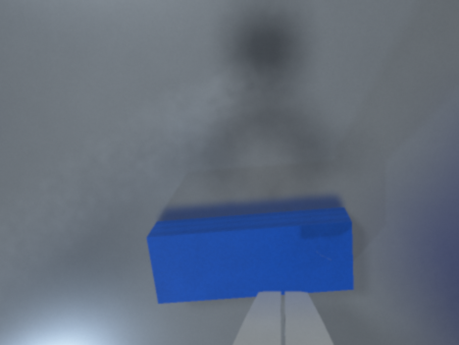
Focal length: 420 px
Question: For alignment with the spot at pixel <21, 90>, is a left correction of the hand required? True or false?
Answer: true

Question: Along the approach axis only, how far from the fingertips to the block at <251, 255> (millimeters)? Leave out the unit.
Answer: 11

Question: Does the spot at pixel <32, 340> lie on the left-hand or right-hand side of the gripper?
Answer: left

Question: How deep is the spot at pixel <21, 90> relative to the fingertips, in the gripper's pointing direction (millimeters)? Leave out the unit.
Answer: 20

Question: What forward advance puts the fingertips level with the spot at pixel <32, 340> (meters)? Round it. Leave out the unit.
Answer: 0.02

